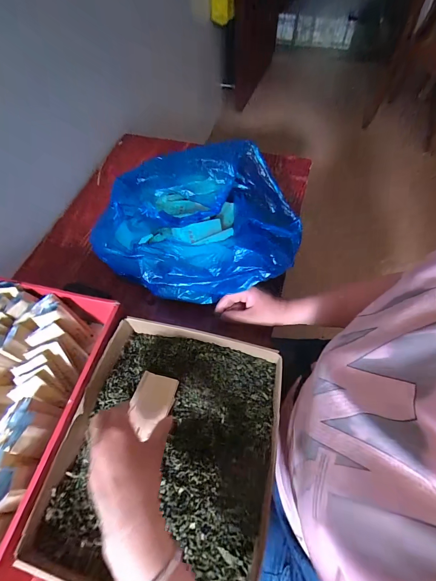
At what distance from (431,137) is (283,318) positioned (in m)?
0.70

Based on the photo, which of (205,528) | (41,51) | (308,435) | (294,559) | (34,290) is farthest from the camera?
(41,51)

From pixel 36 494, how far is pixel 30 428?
86 millimetres

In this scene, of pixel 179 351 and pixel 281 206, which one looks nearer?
pixel 179 351

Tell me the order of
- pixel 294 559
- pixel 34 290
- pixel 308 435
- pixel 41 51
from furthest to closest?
pixel 41 51
pixel 34 290
pixel 294 559
pixel 308 435

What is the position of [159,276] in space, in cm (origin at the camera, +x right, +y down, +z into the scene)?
(-9.7, -2.4, 46.5)

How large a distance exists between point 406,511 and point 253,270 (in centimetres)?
33.7

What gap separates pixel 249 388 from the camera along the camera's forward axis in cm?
43.9

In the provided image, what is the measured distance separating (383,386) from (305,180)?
0.66 m

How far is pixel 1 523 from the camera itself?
33.5 centimetres

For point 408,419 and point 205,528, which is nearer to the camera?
point 408,419

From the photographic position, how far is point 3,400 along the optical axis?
0.43m

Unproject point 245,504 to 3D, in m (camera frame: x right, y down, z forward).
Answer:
(0.035, 0.273, 0.356)

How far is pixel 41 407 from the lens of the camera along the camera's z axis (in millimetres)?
413

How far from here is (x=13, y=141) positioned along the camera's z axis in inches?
30.52

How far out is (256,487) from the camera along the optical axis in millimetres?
362

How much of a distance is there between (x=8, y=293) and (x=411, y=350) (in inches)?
23.51

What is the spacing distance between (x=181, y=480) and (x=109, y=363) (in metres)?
0.21

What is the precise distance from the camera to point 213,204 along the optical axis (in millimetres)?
547

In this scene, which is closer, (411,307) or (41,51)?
(411,307)

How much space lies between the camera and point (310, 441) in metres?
0.29

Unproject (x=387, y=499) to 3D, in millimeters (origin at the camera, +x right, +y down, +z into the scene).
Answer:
(119, 148, 197)

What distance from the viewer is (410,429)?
0.20m
